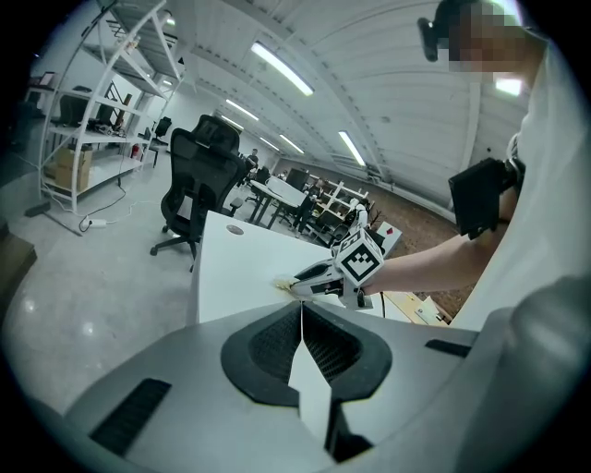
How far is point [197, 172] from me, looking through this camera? Around 0.688 m.
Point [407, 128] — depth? Close to 1.648 m.
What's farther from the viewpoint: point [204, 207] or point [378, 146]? point [378, 146]
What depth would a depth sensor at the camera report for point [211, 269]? Roughly 0.238 m from the viewpoint.
